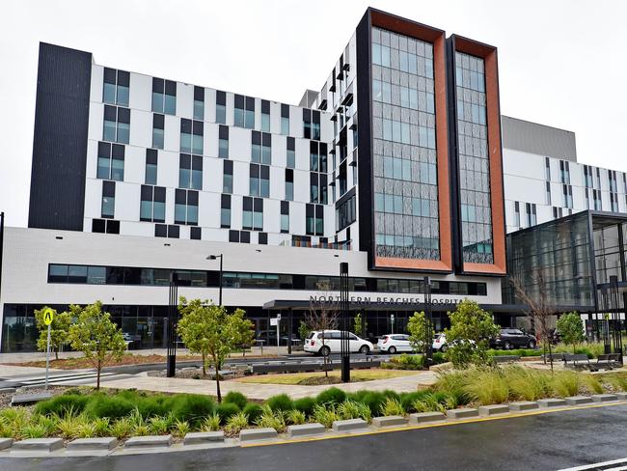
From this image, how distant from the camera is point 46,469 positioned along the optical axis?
7160 mm

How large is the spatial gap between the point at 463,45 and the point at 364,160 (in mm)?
18909

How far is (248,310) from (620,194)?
65.8 meters

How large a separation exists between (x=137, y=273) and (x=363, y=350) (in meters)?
19.4

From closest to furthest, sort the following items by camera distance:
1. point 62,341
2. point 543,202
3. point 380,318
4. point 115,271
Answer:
point 62,341 → point 115,271 → point 380,318 → point 543,202

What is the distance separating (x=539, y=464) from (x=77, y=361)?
26.1m

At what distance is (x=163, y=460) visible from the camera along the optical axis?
756cm

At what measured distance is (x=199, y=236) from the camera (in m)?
48.9

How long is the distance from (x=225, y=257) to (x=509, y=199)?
4217 centimetres

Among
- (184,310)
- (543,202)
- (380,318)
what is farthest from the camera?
(543,202)

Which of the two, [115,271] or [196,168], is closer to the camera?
[115,271]

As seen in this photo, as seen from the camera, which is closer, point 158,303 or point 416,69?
point 158,303

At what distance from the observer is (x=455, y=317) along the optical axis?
56.0 ft

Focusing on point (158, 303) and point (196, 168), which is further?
point (196, 168)

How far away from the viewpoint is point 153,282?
40469mm

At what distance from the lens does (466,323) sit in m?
16.5

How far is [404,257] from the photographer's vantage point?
48.7m

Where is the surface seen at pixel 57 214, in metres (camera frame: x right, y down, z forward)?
(-22.24, -1.80, 43.25)

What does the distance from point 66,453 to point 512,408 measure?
29.8ft

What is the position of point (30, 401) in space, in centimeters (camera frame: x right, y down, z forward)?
(-719, 420, 1265)

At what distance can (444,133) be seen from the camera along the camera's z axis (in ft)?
170

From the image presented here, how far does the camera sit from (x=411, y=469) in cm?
694

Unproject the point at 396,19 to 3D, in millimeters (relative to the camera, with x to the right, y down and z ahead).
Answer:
(8502, -21966, 50750)
